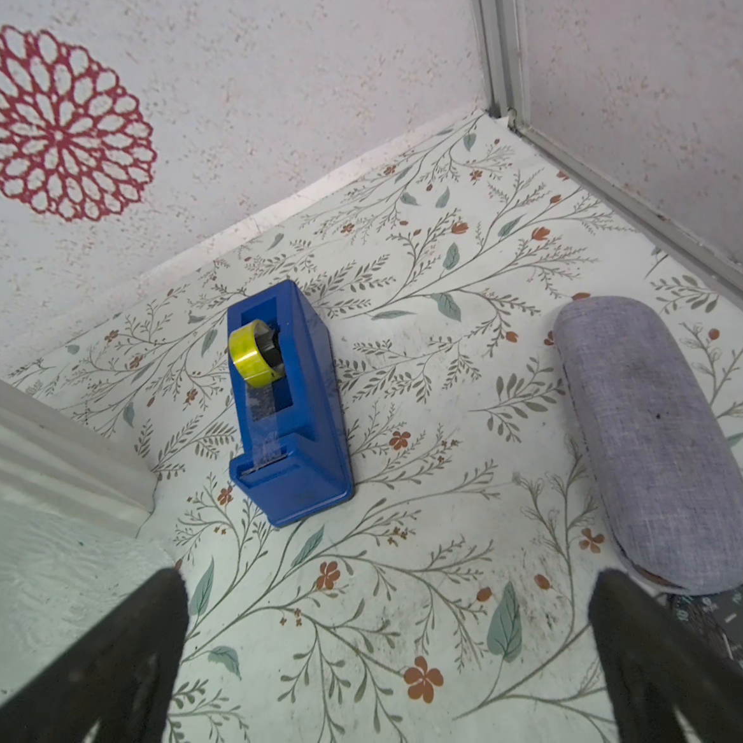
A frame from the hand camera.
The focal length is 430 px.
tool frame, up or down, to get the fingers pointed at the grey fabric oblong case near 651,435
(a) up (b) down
(b) down
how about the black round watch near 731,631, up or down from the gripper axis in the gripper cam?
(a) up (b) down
(b) down
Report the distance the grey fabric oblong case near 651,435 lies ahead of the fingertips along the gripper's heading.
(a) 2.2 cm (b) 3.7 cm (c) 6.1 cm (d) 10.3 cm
(d) 10.3 cm
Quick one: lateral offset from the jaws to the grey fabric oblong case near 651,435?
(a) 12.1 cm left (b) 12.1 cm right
(b) 12.1 cm right
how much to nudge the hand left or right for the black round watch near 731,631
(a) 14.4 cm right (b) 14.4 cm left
(a) 14.4 cm right
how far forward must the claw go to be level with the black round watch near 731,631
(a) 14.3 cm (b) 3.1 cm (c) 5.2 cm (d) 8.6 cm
(c) 5.2 cm
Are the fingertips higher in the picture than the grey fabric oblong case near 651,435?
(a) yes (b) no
(b) no
